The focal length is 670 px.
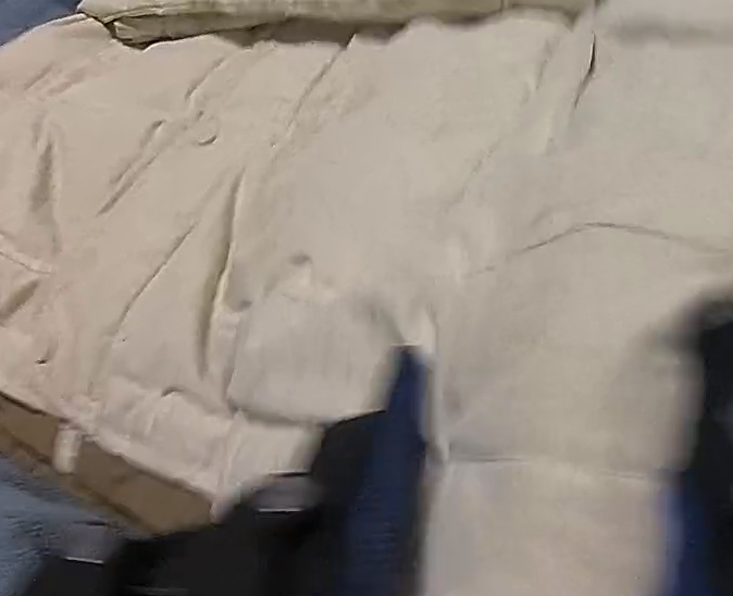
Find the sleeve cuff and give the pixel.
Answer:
[541, 561]

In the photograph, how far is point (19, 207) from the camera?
320mm

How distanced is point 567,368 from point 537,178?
7.0cm

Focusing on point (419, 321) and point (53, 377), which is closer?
point (419, 321)

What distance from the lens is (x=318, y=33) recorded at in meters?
0.38

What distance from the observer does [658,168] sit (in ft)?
0.47

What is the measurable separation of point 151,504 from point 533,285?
0.18 metres

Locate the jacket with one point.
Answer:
(356, 102)

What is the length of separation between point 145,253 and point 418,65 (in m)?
0.15

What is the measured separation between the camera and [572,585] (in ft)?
0.32

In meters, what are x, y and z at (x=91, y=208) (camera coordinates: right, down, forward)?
(-0.143, -0.040, 0.323)

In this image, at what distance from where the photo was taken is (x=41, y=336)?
0.950ft

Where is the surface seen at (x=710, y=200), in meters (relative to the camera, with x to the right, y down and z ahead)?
(0.074, -0.020, 0.131)

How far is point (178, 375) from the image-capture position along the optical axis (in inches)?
9.89

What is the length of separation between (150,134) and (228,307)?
15.4 cm

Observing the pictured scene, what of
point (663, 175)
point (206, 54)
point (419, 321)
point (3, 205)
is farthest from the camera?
point (206, 54)

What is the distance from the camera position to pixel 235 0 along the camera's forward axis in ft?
1.25

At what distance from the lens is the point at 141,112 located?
369 millimetres

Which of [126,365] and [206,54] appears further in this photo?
[206,54]
